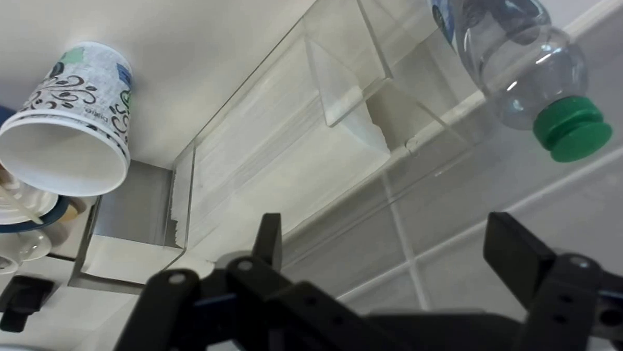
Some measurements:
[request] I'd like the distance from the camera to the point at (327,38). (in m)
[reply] It's 0.368 m away.
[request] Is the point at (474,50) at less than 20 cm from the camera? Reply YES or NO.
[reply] NO
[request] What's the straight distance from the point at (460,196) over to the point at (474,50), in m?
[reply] They're about 0.122 m apart.
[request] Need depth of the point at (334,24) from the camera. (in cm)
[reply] About 35.5 cm from the camera.
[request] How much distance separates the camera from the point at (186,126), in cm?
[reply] 44.0 cm.
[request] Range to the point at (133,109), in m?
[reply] 0.412 m or so.
